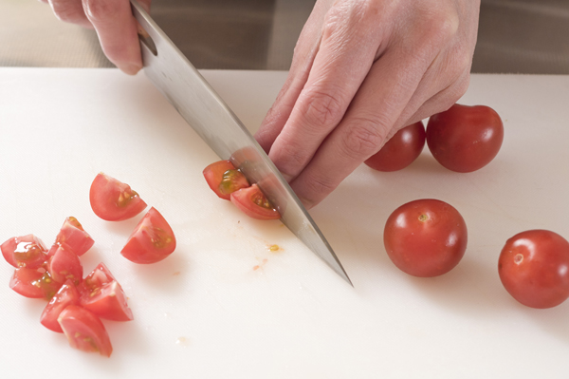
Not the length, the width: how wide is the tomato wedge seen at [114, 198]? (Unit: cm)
I'd put it at 2.8 centimeters.

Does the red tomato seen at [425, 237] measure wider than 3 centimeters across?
yes

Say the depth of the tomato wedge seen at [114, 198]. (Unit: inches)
The camera is 15.8 inches from the tomato wedge seen at [114, 198].

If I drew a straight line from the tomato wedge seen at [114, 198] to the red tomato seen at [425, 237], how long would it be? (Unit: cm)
Around 15.8 centimeters.

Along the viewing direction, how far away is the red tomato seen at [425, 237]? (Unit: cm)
It's roughly 37.4 centimeters from the lens.

